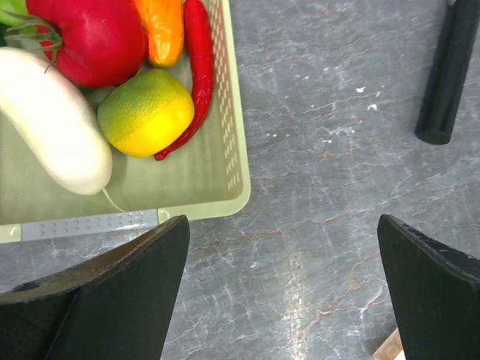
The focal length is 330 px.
**What is the depth gap between the gripper fingertips and the red chili, along the approach direction only? Tell me briefly.**
It's 21.1cm.

**What is the depth gap between the gripper fingertips and the basket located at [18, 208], along the approach direction only? Tell me briefly.**
It's 7.5cm.

**Is the red chili sitting left or right of the fingertips? Tell me briefly.**
I'd say left.

**I need to center on the basket. Shift left or right? Tell me briefly.**
Pretty sure it's left.

